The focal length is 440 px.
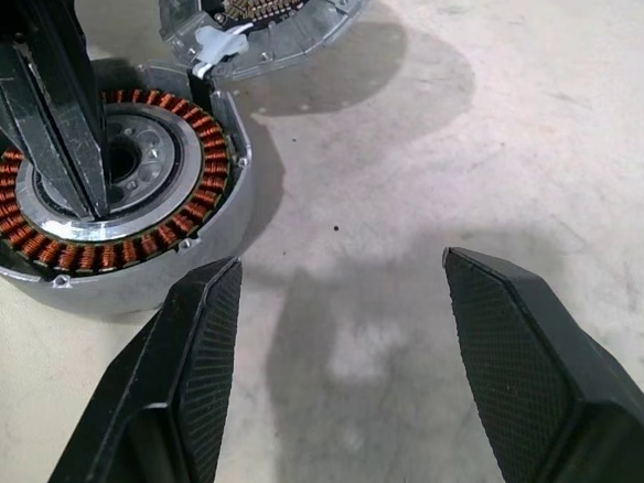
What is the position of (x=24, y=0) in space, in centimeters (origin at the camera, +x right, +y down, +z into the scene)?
(-7.7, -6.2, 10.8)

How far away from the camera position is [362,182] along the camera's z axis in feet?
0.584

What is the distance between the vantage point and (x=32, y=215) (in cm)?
12.8

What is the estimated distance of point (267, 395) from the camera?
0.134m

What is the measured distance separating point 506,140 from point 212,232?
0.136 meters

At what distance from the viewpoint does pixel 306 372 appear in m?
0.138

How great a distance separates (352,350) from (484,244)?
2.54 inches

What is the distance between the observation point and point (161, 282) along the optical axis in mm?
131

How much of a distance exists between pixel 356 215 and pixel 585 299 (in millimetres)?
85

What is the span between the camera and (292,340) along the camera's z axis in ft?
0.468

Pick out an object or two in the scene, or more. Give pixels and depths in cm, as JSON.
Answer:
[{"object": "motor housing", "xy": [278, 7], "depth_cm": 15.0}]

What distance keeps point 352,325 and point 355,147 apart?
0.263 feet

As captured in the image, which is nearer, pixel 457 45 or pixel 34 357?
pixel 34 357

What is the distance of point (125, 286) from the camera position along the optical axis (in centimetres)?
12.5

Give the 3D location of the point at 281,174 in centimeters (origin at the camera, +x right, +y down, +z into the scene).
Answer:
(-1.6, -2.7, 17.6)

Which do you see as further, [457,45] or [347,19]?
[457,45]

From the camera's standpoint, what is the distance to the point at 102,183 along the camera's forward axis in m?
0.127
